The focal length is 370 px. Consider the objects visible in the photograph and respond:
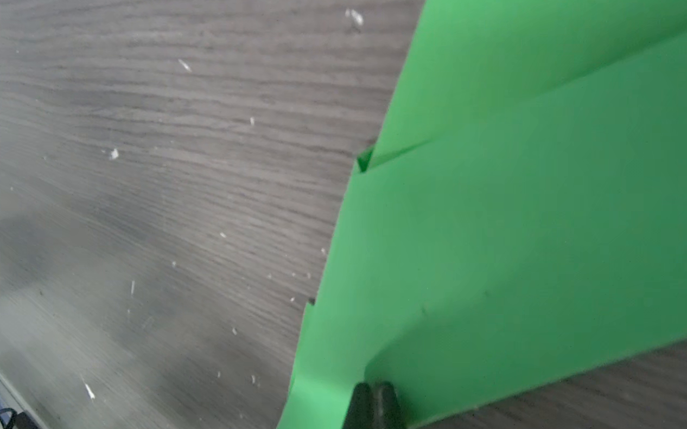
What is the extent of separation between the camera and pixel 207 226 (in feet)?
0.410

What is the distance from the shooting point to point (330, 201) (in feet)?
0.298

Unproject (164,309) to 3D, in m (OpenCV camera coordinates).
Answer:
(-0.073, 0.036, 0.161)

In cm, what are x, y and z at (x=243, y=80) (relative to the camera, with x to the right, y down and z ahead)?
(-2.6, -3.3, 9.7)

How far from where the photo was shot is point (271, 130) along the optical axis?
9.6cm

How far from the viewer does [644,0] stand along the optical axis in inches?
1.80

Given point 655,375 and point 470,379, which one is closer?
point 655,375

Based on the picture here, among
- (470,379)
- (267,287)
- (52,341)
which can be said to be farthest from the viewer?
(52,341)

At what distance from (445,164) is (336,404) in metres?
0.073

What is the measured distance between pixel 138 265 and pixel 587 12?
17.2 cm

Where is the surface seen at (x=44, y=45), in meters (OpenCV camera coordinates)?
(-0.121, -0.066, 0.159)

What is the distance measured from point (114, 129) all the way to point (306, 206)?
9.2cm

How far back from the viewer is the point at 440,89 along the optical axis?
0.065 metres

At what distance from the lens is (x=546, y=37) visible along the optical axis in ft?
0.174

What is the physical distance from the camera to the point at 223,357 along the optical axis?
142 millimetres

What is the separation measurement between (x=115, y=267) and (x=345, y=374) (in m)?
0.129

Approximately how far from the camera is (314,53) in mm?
81

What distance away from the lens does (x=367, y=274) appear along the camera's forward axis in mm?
88

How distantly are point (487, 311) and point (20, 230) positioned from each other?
28.8cm

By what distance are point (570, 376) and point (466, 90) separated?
0.179 feet

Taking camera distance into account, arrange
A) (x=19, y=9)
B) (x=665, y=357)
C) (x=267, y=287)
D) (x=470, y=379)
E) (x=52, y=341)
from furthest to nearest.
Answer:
(x=52, y=341), (x=19, y=9), (x=267, y=287), (x=470, y=379), (x=665, y=357)

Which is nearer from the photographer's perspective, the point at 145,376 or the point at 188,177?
the point at 188,177
